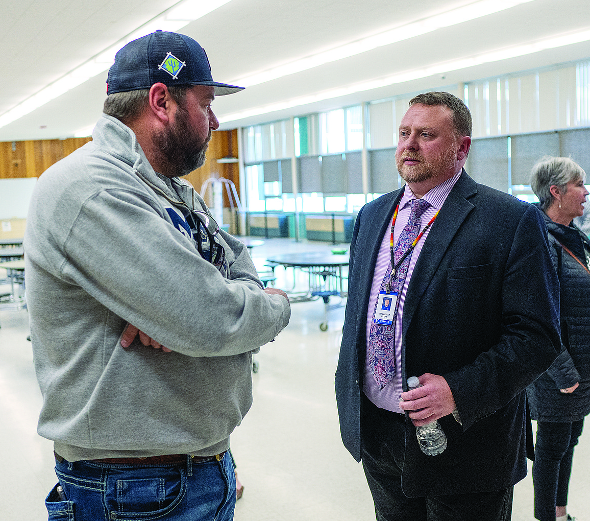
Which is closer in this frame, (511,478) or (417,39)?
(511,478)

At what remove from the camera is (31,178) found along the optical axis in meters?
20.1

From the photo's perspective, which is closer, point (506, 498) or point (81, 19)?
point (506, 498)

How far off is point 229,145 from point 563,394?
19493 mm

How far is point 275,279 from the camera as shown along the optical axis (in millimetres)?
7074

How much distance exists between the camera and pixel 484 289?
1.58 meters

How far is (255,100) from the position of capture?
48.0 feet

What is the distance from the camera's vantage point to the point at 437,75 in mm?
11584

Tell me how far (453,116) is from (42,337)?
4.52ft

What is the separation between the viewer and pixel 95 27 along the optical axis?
299 inches

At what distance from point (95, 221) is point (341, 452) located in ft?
9.44

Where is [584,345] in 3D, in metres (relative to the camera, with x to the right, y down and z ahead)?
(1.23, 0.36, 2.34)

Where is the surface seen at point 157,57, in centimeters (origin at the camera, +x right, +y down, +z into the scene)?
(-29, -43, 116)

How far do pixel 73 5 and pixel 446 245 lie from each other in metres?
6.76

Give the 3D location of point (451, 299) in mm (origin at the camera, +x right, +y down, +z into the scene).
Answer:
(449, 112, 1572)

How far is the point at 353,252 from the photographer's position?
2103mm

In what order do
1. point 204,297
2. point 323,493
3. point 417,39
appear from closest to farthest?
point 204,297
point 323,493
point 417,39

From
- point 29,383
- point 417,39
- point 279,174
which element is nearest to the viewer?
point 29,383

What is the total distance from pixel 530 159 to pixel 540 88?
1462mm

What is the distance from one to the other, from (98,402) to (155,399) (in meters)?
0.11

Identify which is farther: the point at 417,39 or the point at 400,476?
the point at 417,39

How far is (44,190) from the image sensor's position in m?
1.03

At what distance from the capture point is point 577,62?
35.2ft
